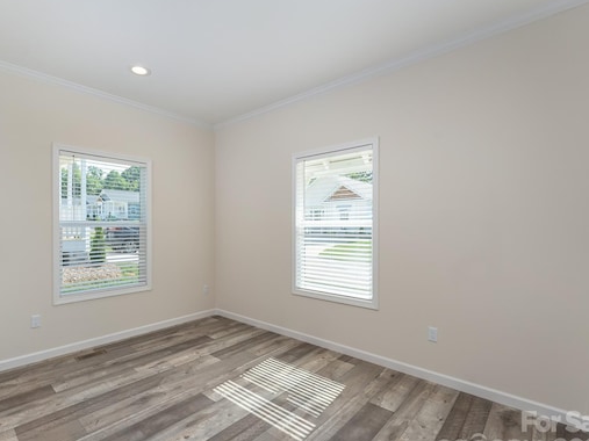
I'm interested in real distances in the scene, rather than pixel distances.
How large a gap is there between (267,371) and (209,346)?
874 millimetres

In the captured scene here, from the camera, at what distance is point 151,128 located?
384 cm

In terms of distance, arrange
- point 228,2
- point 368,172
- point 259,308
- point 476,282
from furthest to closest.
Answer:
point 259,308 > point 368,172 > point 476,282 > point 228,2

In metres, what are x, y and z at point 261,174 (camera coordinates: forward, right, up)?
(4.07, -0.45, 0.60)

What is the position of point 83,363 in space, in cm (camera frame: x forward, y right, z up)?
(282, -208, -141)

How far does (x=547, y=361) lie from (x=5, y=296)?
14.7 feet

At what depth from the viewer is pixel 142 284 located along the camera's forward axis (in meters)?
3.74

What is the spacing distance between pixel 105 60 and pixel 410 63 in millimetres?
2763

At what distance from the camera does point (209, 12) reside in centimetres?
221

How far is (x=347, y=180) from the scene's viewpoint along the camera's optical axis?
3350 mm

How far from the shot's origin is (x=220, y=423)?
2.05 metres

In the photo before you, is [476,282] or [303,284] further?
[303,284]

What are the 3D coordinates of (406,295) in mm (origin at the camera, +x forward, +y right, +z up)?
(2893, 999, -688)

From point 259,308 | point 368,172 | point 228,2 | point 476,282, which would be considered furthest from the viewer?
point 259,308

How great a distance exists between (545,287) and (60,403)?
3.64 metres

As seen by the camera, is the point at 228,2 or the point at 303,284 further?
the point at 303,284

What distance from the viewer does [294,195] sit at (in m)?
3.74

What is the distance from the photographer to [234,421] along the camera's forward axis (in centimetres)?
207

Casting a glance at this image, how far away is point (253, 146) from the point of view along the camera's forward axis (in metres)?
4.17

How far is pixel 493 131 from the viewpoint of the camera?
2527 millimetres

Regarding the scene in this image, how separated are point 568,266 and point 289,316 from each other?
2.58m

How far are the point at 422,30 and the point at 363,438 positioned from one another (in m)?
2.98

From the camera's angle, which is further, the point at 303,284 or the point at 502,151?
the point at 303,284
